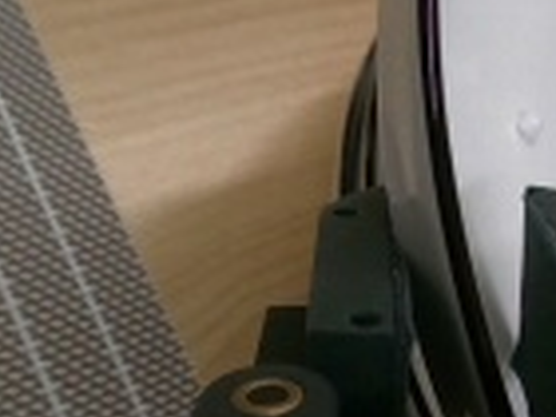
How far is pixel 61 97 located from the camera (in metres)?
0.174

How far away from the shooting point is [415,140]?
3.35 inches

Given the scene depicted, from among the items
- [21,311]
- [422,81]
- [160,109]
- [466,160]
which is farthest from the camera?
[160,109]

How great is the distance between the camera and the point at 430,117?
0.270ft

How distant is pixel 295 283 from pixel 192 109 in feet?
0.142

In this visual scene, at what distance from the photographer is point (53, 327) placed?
15.4 centimetres

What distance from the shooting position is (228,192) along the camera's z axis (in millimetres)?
182

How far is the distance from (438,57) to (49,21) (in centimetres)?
11.6

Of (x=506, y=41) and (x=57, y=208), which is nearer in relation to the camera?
(x=506, y=41)

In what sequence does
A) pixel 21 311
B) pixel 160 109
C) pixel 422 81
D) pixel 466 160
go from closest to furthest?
pixel 422 81 → pixel 466 160 → pixel 21 311 → pixel 160 109

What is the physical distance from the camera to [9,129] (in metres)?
0.166

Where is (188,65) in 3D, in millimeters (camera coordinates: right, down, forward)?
(-19, -31, 191)

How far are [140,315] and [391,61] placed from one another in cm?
8.7

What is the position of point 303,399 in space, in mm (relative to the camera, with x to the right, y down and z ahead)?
(2, 16, 70)

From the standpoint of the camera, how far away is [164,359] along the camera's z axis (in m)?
0.161

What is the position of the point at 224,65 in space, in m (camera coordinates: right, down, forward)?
(-0.011, -0.032, 0.195)

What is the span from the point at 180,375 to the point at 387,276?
0.084m

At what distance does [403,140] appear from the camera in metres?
0.089

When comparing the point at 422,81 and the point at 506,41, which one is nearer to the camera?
the point at 422,81

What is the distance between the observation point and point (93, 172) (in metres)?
0.170

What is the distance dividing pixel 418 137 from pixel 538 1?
79 millimetres

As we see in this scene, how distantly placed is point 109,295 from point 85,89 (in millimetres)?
43

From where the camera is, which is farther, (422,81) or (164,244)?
(164,244)
